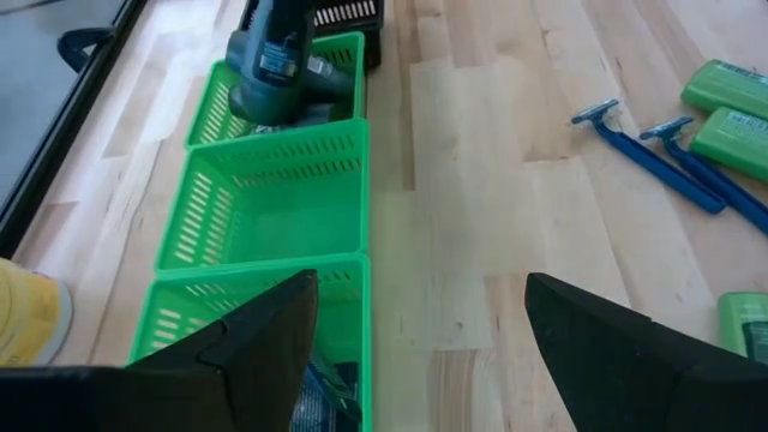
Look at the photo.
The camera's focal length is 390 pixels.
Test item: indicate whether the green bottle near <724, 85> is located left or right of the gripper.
Right.
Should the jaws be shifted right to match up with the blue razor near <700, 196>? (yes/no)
Yes.
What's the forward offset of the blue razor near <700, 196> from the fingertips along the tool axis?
About 0.154 metres.
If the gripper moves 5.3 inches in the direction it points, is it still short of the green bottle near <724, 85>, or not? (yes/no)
Yes.
